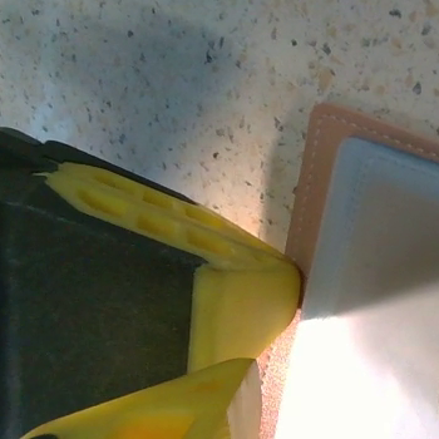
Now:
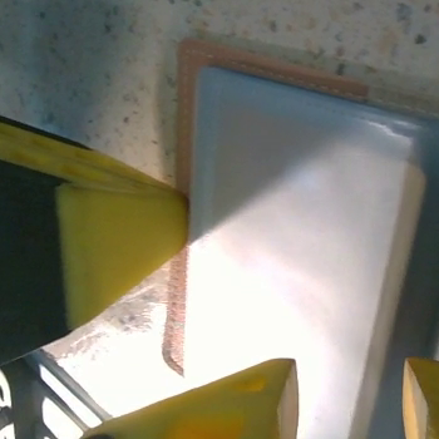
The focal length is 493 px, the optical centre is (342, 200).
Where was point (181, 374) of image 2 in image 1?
hidden
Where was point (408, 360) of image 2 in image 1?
on the gripper
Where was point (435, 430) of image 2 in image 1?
on the gripper
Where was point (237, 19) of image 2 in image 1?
[373, 74]
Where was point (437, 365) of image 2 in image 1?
on the gripper
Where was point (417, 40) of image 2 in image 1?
out of view
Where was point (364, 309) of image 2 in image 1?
out of view
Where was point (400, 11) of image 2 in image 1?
out of view
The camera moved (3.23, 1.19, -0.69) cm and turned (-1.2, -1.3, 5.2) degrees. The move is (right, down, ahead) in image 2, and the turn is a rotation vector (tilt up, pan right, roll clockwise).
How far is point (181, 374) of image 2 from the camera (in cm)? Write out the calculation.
Match in image 1: hidden, so can't triangulate
Estimated depth ~ 16.7 cm
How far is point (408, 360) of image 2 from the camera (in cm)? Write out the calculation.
Match in image 1: it moves with the camera, so can't triangulate
Estimated depth ~ 8.7 cm
